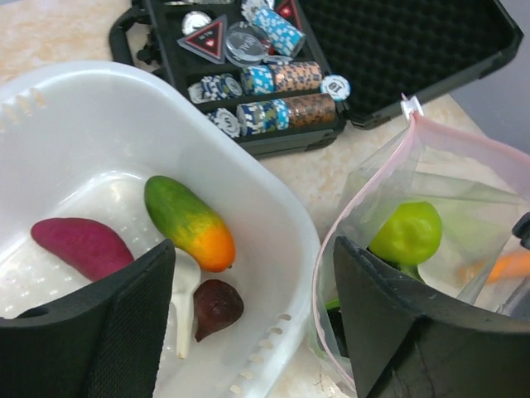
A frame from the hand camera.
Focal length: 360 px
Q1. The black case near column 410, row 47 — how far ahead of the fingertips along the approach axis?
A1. Approximately 37.8 cm.

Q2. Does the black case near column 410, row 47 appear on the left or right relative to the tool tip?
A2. Going by the photo, right.

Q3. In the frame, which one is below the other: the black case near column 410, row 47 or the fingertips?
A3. In the frame, the fingertips are below the black case near column 410, row 47.

